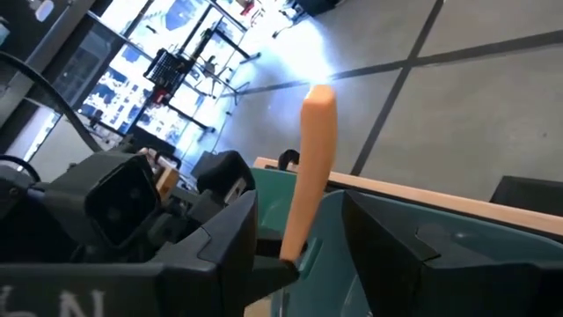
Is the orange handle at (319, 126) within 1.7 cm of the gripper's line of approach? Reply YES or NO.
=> NO
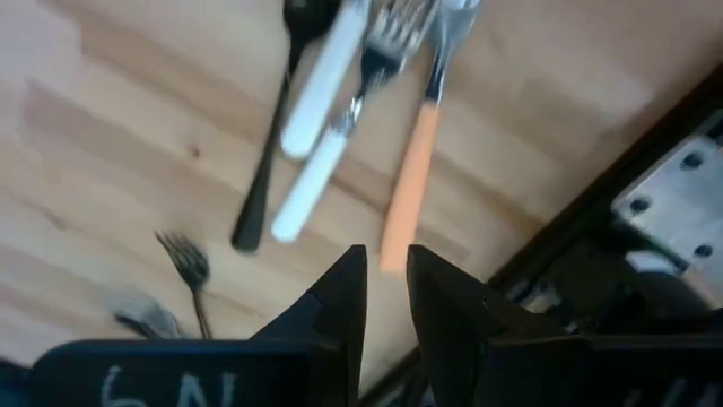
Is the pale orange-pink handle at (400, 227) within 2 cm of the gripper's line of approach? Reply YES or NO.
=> NO
